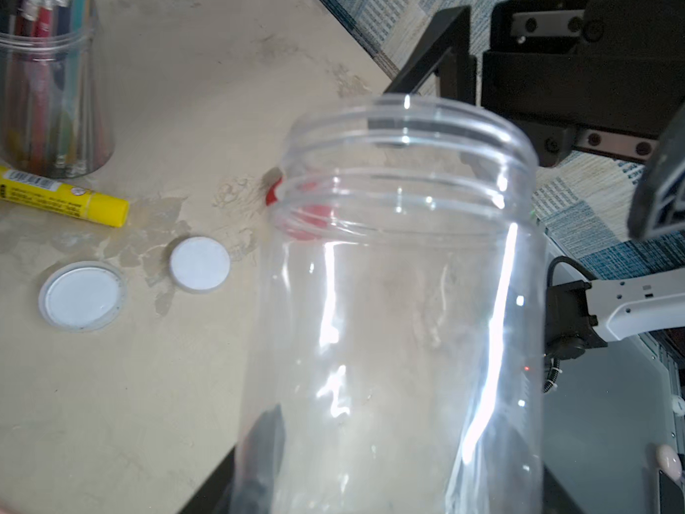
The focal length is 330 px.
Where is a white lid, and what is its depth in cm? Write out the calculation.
Pixel: (198, 257)
Edges: (200, 236), (200, 292)
Size in pixels = 292 − 236 = 56 px
Real size ≈ 5.3 cm
Depth = focal length × real size / size in pixels = 330 × 5.3 / 56 = 31.2 cm
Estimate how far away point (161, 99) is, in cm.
37.4
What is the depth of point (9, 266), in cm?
26.1
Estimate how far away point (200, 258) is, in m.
0.33
